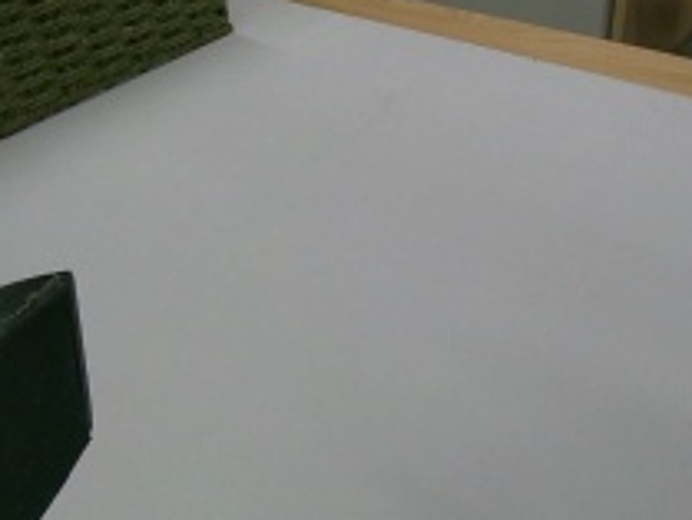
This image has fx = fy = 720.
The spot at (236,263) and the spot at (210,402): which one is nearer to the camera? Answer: the spot at (210,402)
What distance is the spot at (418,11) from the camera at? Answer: roughly 0.591 meters
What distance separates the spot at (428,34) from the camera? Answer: roughly 0.514 meters
